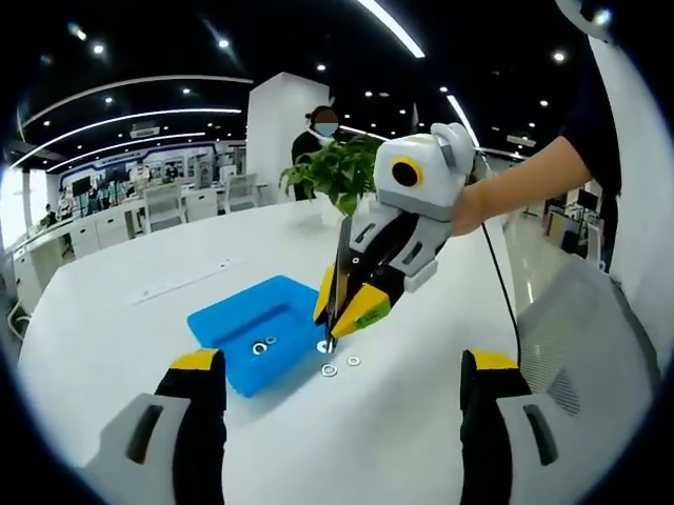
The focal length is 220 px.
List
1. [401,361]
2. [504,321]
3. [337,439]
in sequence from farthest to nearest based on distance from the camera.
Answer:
[504,321], [401,361], [337,439]

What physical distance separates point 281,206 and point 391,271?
3.716ft

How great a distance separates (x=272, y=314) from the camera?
1.061 ft

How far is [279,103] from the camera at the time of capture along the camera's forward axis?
8.480ft

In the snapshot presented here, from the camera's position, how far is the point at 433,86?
289.9 centimetres

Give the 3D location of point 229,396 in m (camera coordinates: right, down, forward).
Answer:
(-0.121, 0.153, 0.181)

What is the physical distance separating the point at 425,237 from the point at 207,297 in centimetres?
37.2

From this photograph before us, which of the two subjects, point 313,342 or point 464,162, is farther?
point 313,342

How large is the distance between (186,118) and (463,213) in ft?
19.450

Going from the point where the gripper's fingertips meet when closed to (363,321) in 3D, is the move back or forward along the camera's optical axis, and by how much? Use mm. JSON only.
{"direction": "forward", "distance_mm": 40}

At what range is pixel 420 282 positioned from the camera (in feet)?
0.548

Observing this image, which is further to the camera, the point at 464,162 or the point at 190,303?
the point at 190,303

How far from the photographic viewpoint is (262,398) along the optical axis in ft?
0.614

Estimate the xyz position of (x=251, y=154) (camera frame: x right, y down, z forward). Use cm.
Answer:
(-149.4, -165.4, 320.4)

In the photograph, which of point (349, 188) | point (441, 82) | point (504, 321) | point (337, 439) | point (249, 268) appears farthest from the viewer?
point (441, 82)

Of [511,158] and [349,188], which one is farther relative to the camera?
[511,158]

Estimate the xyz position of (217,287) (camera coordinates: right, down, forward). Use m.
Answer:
(-0.243, 0.066, 0.384)

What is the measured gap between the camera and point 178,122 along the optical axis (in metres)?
3.563

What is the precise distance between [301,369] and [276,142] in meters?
3.200

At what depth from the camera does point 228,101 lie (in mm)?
3402

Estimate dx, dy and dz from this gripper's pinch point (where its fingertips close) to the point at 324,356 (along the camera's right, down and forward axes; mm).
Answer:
(-24, 68, 140)

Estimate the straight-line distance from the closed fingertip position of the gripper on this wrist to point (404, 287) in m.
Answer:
0.073

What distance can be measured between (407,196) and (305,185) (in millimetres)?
610

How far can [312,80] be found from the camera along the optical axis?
2.822 metres

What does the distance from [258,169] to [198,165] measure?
975 millimetres

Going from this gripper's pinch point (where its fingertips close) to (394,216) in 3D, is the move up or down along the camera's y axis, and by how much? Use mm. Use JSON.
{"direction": "up", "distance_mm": 94}

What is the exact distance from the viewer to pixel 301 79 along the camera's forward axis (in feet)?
8.774
